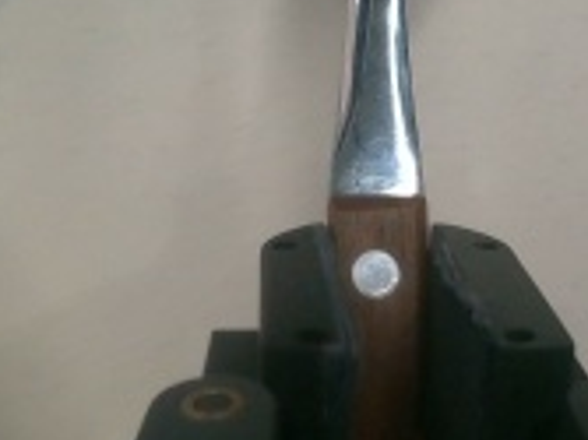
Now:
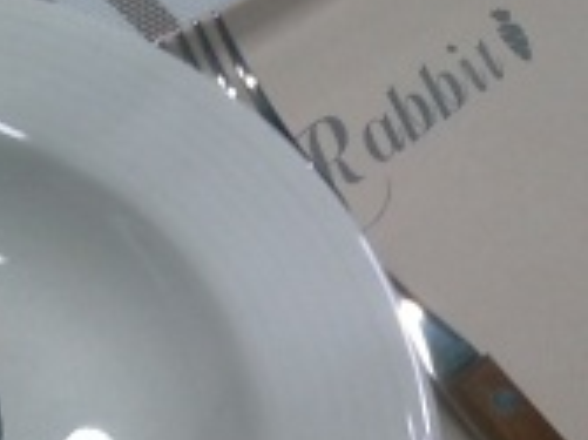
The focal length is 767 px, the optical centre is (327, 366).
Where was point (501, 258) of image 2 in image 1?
[165, 173]
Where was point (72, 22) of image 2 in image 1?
out of view
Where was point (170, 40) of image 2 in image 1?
out of view
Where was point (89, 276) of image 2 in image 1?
out of view
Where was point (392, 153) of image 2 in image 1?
out of view
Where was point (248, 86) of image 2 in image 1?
out of view
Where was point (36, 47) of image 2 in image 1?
out of view
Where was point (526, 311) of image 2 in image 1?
[198, 258]
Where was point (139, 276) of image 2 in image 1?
out of view
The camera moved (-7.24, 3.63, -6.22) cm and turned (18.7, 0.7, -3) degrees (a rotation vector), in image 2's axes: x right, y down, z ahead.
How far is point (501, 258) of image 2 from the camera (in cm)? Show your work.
Match in image 1: (165, 173)
Lens distortion: small
Without the rotation = (165, 173) rotated by (-18.7, -0.7, 3) degrees = (164, 419)
Disparity in x = 164 - 501 = -337 px
Pixels from centre = 164 - 327 = -163 px
Depth = (focal length * move right - pixels from centre * move ahead) / disparity = (767 * (-7.24) - (-163) * (-6.22)) / (-337) = (-5553.08 - 1013.86) / (-337) = -6566.94 / (-337) = 19.5 cm
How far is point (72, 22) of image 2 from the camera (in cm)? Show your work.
Match in image 1: out of view, so can't triangulate
Estimated depth: about 16.2 cm
